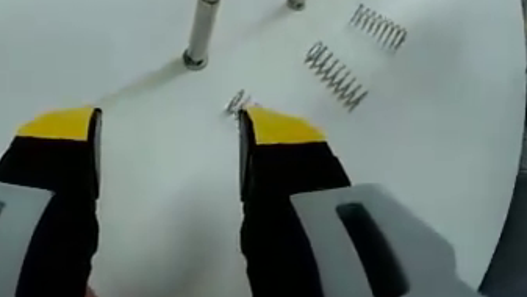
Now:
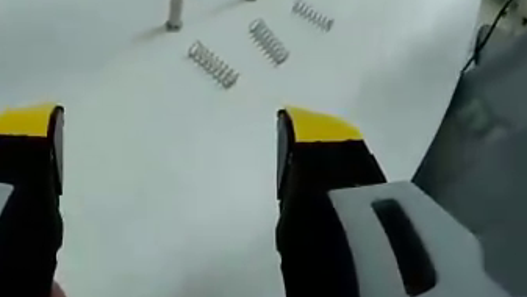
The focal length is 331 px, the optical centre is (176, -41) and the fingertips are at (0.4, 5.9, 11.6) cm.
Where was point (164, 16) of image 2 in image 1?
[182, 43]
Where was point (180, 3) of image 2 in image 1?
[209, 29]
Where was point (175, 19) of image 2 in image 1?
[199, 51]
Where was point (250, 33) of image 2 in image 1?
[308, 62]
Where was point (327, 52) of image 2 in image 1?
[408, 82]
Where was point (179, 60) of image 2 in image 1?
[214, 117]
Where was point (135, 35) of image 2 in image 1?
[142, 75]
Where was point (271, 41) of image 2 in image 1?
[338, 73]
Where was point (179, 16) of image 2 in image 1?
[205, 46]
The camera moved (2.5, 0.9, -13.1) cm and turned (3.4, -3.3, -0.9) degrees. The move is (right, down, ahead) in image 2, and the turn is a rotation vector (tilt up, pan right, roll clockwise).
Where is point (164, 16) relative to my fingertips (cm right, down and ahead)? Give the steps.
Match in image 1: (182, 43)
Lens distortion: small
Without the rotation = (182, 43) rotated by (-3.4, 3.3, 0.9) degrees = (200, 65)
Parallax in y = 65 - 16 = 49 px
Pixels from centre = 65 - (-41) = 106 px
Depth = (focal length · move down - pixels from centre · move ahead) / parallax = (331 · 0.9 - 106 · (-13.1)) / 49 = (297.9 - (-1388.6)) / 49 = 1686.5 / 49 = 34.4 cm
Right of the camera = (x - centre x) · depth / focal length = (164 - 176) · 34.4 / 331 = -1.2 cm
Down from the camera = (y - centre y) · depth / focal length = (16 - (-41)) · 34.4 / 331 = 5.9 cm
From the fingertips = (right, down, depth) - fingertips = (-1.2, 5.9, 34.4) - (0.4, 5.9, 11.6) = (-1.6, 0.0, 22.8) cm
Between the fingers? no
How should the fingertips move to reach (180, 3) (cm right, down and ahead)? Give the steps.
Match in image 1: (209, 29)
Lens distortion: small
Without the rotation = (209, 29) rotated by (-3.4, 3.3, 0.9) degrees = (228, 51)
Parallax in x = 228 - 180 = 48 px
Pixels from centre = 228 - 176 = 52 px
Depth = (focal length · move right - pixels from centre · move ahead) / parallax = (331 · 2.5 - 52 · (-13.1)) / 48 = (827.5 - (-681.2)) / 48 = 1508.7 / 48 = 31.4 cm
Right of the camera = (x - centre x) · depth / focal length = (180 - 176) · 31.4 / 331 = 0.4 cm
Down from the camera = (y - centre y) · depth / focal length = (3 - (-41)) · 31.4 / 331 = 4.2 cm
From the fingertips = (right, down, depth) - fingertips = (0.4, 4.2, 31.4) - (0.4, 5.9, 11.6) = (0.0, -1.7, 19.8) cm
Between the fingers? no
